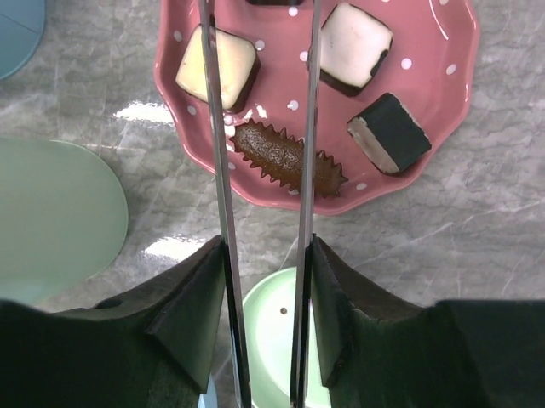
What's the difference between how far the spot at pixel [117, 176] is and how far the spot at pixel [71, 195] is from the camera? Spell it out.
two inches
What's the difference between how far the spot at pixel [100, 76] is and how far the spot at pixel [207, 267] is from the camera? Spell it out.
five inches
is the spot at pixel [15, 53] further away than 20 inches from cam
no
Estimate the camera's range to the spot at pixel [140, 86]. Spell it out.
nine inches
Could you estimate how far the spot at pixel [456, 154] is from the camera? Spell it out.
nine inches
Could you work out the distance between the spot at pixel [456, 154] and the spot at pixel [100, 76]? Spell it out.
ten inches
Tell me the distance between the spot at pixel [15, 53] and the spot at pixel [140, 86]. Spell it out.
three inches
